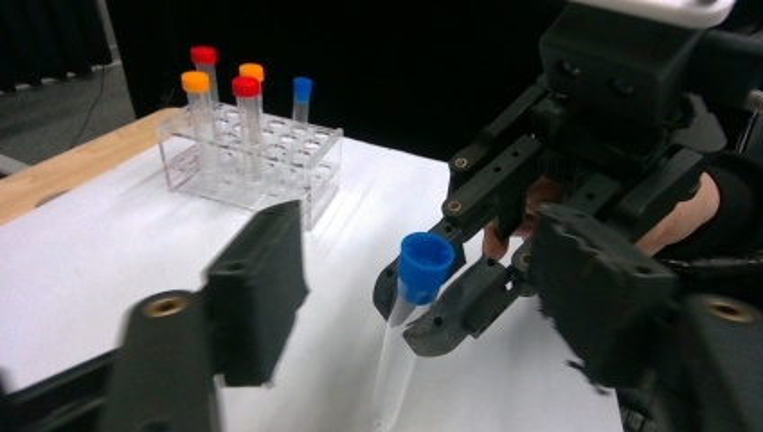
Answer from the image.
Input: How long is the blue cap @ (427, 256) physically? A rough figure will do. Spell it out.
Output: Twenty-three millimetres
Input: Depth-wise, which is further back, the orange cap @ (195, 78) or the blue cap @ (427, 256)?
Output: The orange cap
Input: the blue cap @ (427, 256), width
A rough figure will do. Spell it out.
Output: Fifteen millimetres
